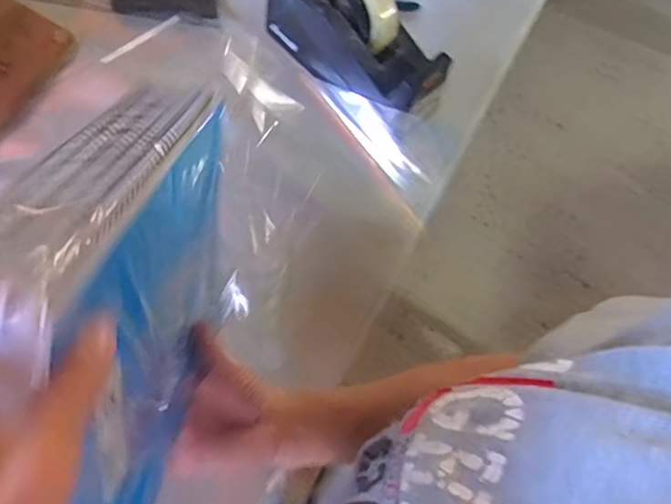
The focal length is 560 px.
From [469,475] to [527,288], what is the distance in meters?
1.23

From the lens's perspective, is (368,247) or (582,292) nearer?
(368,247)

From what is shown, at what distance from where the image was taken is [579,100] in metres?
1.60

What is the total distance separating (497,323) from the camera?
138.5 cm

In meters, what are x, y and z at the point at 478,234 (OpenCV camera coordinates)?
(0.331, -0.049, 1.449)

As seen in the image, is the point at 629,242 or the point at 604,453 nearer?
the point at 604,453

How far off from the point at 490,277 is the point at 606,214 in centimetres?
35.3

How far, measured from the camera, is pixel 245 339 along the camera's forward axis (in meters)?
0.57

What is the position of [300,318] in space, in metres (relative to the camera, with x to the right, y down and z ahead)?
(-0.039, 0.066, 0.585)

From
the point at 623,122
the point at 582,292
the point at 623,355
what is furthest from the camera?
the point at 623,122

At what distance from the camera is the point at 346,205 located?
578 millimetres

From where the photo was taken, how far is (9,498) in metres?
0.16

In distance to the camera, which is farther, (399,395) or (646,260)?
(646,260)

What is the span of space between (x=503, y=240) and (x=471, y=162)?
0.21 metres

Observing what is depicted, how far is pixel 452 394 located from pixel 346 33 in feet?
1.20

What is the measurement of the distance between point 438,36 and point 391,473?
528 millimetres

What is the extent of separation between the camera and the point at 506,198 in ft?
4.91

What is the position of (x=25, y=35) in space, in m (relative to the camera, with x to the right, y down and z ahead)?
(-0.333, -0.233, 0.543)

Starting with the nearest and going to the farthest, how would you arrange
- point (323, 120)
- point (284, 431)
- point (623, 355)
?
point (623, 355) → point (284, 431) → point (323, 120)

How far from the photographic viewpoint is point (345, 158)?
22.38 inches

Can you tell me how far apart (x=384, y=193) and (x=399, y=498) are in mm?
330

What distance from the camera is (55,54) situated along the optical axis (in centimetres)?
55.3

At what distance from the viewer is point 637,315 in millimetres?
396
